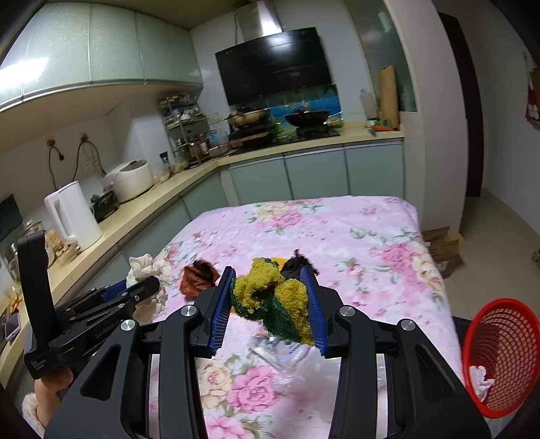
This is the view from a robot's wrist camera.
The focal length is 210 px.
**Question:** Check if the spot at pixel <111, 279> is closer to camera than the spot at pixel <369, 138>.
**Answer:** Yes

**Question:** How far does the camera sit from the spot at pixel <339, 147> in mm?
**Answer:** The z-distance from the camera to the spot at pixel <339, 147> is 1095 mm.

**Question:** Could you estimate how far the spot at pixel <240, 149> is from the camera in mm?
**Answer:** The depth of the spot at pixel <240, 149> is 1506 mm.

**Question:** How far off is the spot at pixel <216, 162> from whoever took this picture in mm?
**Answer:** The depth of the spot at pixel <216, 162> is 1268 mm.

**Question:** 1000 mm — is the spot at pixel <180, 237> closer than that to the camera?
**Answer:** Yes

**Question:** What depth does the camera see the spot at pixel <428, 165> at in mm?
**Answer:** The z-distance from the camera to the spot at pixel <428, 165> is 773 mm.

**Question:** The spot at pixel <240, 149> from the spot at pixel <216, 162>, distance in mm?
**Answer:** Going straight from the spot at pixel <240, 149> to the spot at pixel <216, 162> covers 315 mm.

